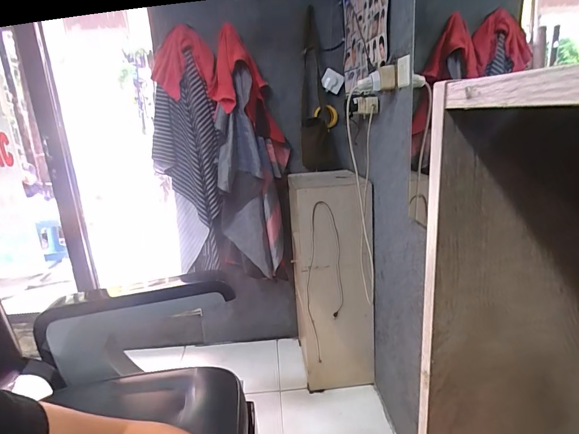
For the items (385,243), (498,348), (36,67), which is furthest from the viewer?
(36,67)

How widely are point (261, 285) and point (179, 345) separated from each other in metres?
0.58

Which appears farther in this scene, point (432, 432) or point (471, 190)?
point (432, 432)

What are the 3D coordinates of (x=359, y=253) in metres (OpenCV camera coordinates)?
(0.275, 0.144, 1.438)

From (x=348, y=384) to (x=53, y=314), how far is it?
3.977 ft

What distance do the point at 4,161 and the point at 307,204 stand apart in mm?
1331

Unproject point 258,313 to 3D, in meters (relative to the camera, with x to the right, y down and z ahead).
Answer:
(-0.164, 0.513, 1.950)

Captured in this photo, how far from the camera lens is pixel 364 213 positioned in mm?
1460

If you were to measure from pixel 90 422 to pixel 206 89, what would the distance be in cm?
133.7

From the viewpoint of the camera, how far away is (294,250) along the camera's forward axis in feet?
5.87

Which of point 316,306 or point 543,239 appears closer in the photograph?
point 543,239

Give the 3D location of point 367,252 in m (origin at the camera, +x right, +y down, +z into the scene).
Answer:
(0.329, 0.149, 1.536)

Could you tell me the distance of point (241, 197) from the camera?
1.60 metres

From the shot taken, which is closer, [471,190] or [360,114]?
[471,190]

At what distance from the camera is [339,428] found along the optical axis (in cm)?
150.4

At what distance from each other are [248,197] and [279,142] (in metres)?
0.29

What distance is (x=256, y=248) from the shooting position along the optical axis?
1659mm

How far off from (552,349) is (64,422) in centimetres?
38.6

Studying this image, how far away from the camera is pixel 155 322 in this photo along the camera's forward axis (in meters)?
1.89

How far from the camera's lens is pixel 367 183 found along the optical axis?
1.38m

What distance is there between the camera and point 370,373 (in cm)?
156.9

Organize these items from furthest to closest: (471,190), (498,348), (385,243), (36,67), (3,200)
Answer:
(3,200) → (36,67) → (385,243) → (498,348) → (471,190)

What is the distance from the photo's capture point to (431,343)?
22.5 centimetres
